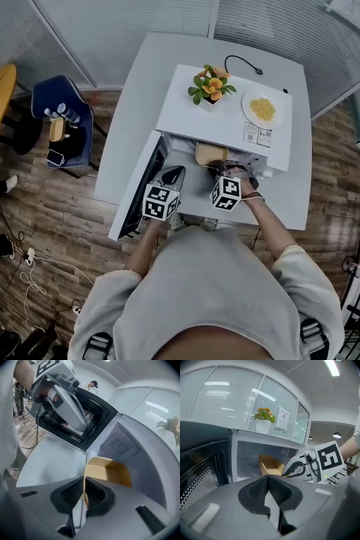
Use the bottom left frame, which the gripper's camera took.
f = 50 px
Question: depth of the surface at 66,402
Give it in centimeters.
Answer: Depth: 6.2 centimeters.

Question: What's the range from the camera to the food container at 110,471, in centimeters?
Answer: The food container at 110,471 sits about 17.1 centimeters away.

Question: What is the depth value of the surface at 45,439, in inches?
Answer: Its depth is about 8.4 inches.

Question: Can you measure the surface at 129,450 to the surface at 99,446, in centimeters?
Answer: Just about 19.9 centimeters.

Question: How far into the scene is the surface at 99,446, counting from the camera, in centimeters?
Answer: Estimated at 25.0 centimeters.

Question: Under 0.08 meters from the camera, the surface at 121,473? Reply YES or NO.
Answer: NO.

